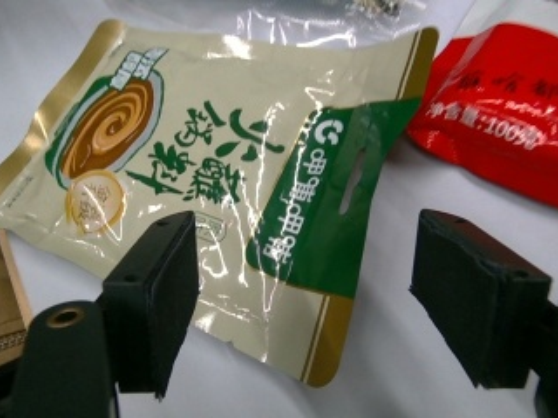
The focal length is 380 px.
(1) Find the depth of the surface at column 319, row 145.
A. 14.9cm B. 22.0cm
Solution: A
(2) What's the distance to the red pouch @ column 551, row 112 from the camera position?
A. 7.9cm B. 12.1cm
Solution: B
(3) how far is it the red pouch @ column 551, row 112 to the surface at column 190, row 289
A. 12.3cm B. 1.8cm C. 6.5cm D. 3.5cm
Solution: A
